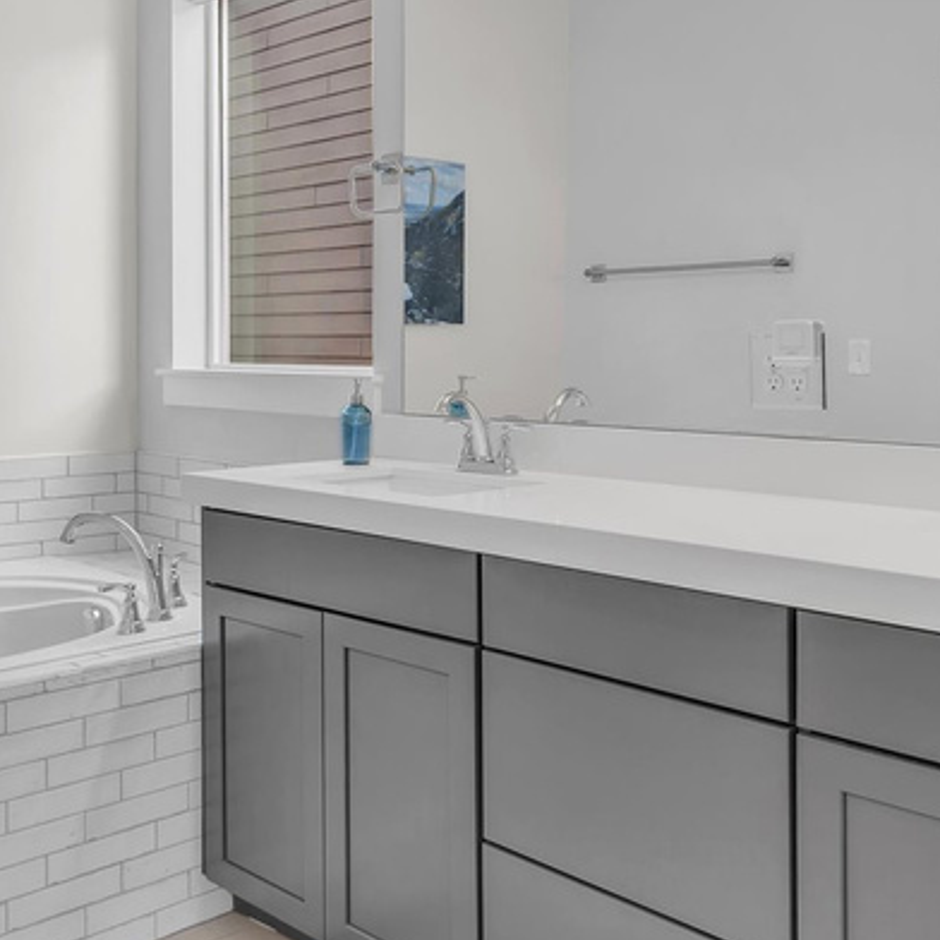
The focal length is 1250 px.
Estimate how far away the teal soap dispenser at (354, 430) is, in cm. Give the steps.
Edge pixels: (359, 383), (359, 467)
Real size ≈ 18.9 cm
Size in the image = 467 − 383 = 84 px
Depth = focal length × real size ÷ size in the image = 1250 × 18.9 ÷ 84 = 281.2 cm
